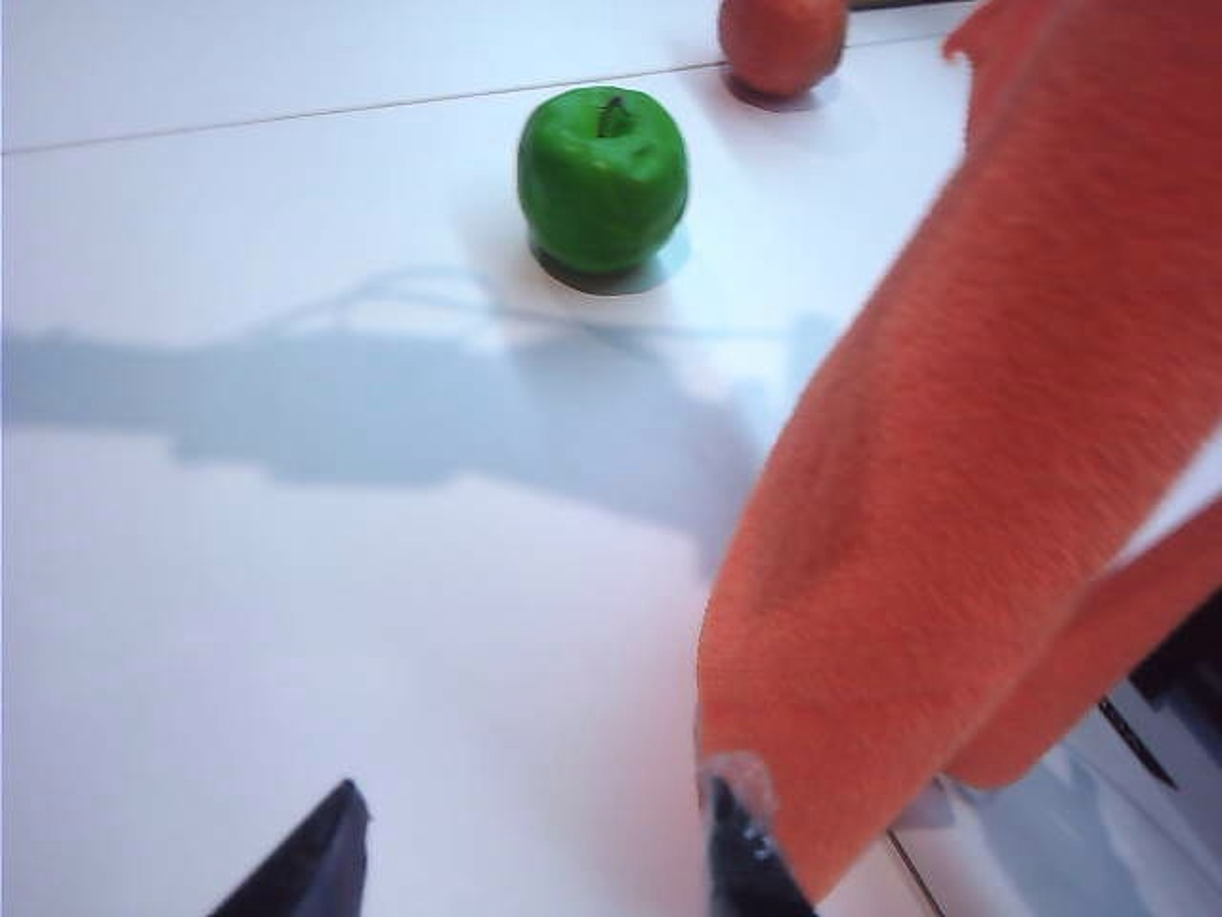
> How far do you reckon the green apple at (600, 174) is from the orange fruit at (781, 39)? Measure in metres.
It's about 0.180 metres.
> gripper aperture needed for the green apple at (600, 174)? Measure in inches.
About 3.0 inches across.
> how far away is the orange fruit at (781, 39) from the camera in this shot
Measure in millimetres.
477 millimetres from the camera.
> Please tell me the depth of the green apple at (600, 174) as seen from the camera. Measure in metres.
0.371 metres or so.
